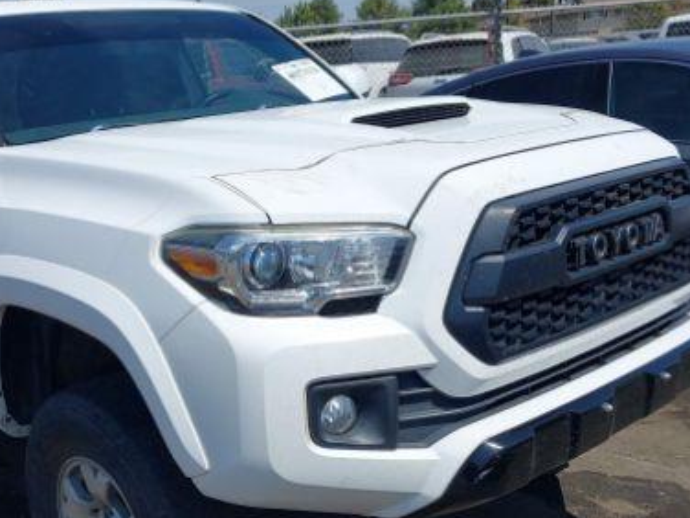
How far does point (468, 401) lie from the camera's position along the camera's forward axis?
7.88 feet

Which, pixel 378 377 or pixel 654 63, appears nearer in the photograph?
pixel 378 377

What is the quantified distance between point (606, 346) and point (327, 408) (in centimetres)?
97

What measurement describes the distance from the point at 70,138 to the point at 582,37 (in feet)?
62.2

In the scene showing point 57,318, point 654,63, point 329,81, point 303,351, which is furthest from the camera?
point 654,63

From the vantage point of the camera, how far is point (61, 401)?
265cm

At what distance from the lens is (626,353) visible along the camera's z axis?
9.47ft

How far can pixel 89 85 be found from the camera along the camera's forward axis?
349 cm

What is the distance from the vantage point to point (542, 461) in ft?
8.09

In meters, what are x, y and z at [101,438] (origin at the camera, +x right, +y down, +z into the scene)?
(-0.63, 0.46, 2.50)

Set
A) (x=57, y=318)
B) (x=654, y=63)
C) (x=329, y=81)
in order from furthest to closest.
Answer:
1. (x=654, y=63)
2. (x=329, y=81)
3. (x=57, y=318)

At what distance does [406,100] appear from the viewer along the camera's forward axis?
337 centimetres

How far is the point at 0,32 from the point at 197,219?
1663mm

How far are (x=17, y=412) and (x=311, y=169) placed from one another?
4.44ft

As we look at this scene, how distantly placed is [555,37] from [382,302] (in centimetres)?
1813

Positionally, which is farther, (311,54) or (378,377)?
(311,54)

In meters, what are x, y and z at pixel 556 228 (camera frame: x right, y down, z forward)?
(0.54, -0.08, 2.58)

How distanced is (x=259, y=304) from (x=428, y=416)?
1.57ft

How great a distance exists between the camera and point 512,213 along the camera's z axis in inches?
95.5

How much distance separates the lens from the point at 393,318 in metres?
2.29

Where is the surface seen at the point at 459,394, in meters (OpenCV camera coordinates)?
(0.27, 0.32, 2.36)

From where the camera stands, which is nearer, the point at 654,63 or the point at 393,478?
the point at 393,478

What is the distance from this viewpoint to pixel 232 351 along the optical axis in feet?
7.11
